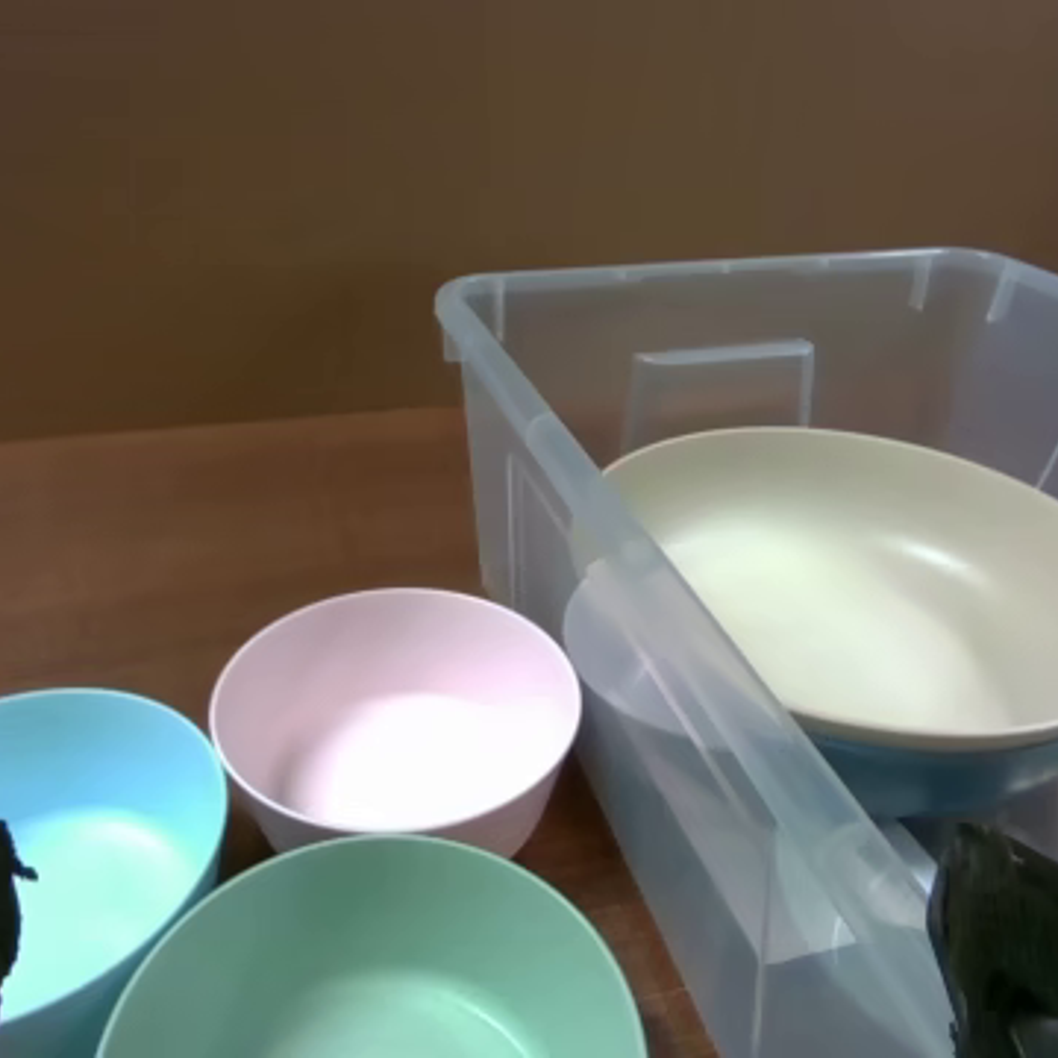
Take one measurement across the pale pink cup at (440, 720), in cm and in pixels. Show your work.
Physical size ≈ 11.7 cm
Edges: (213, 714), (577, 724)
Size in pixels = √((577 - 213)² + (724 - 714)²) = 364 px
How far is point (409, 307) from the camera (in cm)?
58.9
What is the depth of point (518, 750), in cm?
32.8
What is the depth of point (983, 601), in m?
0.375
